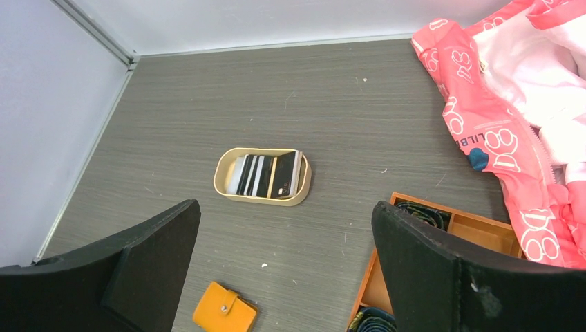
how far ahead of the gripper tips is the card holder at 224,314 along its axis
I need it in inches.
2.0 in

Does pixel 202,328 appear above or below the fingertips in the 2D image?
below

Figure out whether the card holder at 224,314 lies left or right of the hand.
left

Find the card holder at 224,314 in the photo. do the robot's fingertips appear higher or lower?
higher

